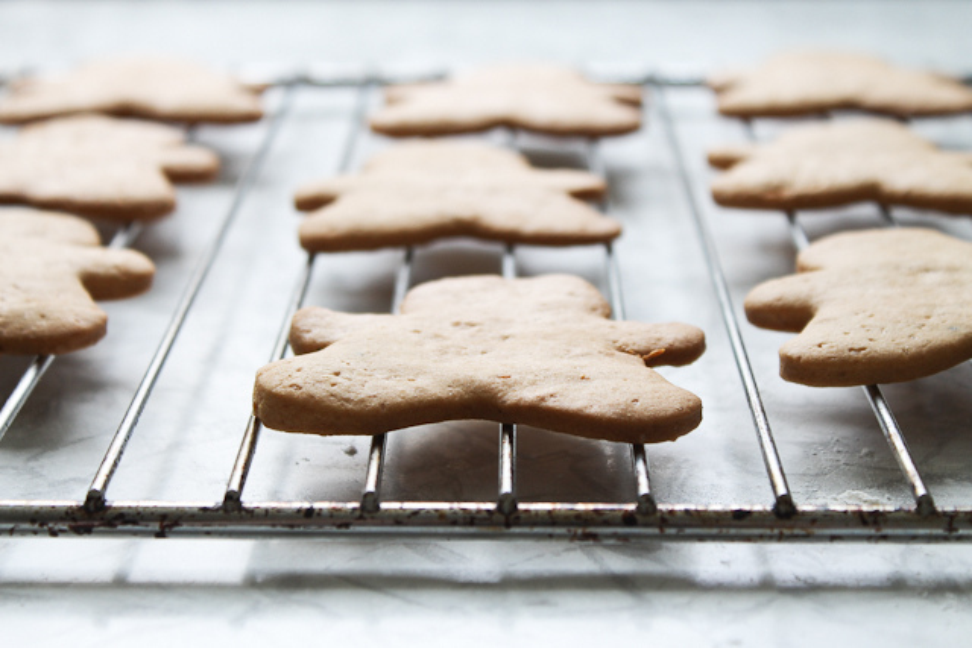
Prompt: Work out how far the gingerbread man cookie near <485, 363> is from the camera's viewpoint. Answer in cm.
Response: 29.3

